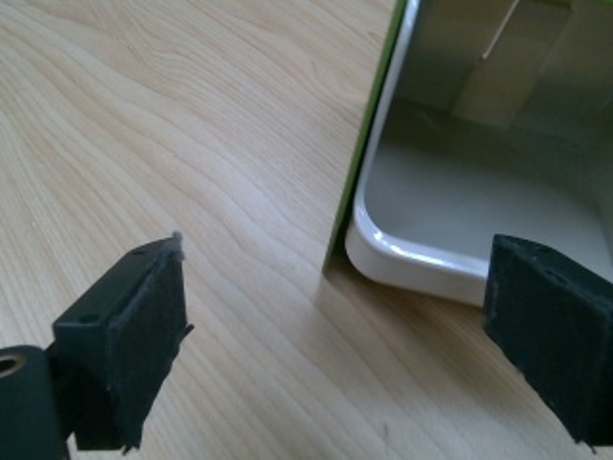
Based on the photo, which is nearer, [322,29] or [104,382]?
[104,382]

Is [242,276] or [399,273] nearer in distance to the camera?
[399,273]

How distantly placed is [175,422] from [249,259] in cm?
7.3

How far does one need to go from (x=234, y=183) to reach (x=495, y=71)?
6.59 inches

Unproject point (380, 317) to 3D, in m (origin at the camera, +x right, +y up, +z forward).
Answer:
(0.032, -0.038, 0.183)

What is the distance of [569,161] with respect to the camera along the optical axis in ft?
0.839

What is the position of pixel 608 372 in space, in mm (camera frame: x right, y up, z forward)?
(46, -22, 64)

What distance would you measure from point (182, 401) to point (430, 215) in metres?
0.147

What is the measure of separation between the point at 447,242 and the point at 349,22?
20.3 centimetres

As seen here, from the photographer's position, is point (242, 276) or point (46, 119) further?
point (46, 119)

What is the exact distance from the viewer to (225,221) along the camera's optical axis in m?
0.202

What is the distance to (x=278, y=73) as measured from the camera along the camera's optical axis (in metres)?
0.273

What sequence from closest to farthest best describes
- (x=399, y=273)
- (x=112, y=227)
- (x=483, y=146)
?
(x=399, y=273)
(x=112, y=227)
(x=483, y=146)

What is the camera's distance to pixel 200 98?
0.250 meters

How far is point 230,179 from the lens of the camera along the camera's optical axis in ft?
0.714

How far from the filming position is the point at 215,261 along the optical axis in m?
0.189

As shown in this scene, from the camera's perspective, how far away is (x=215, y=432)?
0.494ft

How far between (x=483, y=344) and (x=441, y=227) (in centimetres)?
6.2

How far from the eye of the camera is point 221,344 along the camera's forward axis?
6.63 inches

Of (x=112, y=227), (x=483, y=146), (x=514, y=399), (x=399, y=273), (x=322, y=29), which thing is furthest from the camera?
(x=322, y=29)

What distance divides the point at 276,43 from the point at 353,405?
244mm

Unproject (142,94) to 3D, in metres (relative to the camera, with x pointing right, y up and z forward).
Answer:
(-0.098, 0.081, 0.247)

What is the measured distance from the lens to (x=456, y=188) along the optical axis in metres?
0.233
